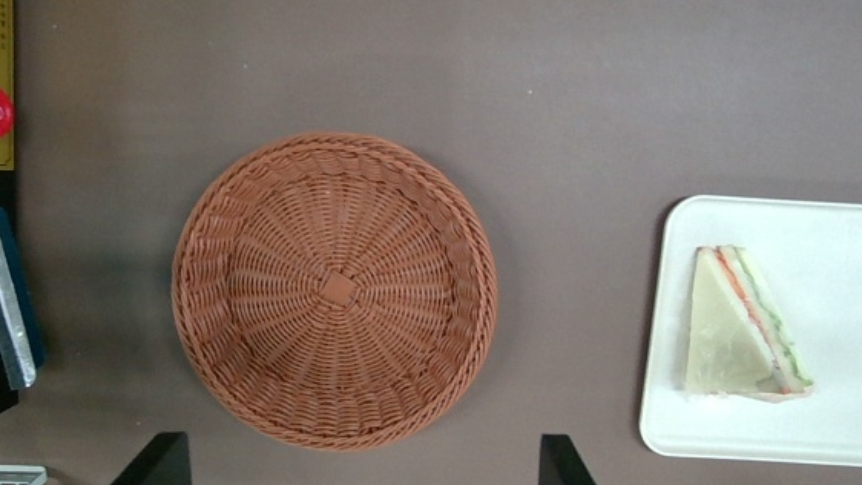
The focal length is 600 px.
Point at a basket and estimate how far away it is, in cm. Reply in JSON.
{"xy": [336, 289], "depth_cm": 57.5}
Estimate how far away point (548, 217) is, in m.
0.574
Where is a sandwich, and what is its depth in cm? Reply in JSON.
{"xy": [741, 352], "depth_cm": 56.4}
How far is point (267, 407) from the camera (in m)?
0.565
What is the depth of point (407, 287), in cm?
57.2
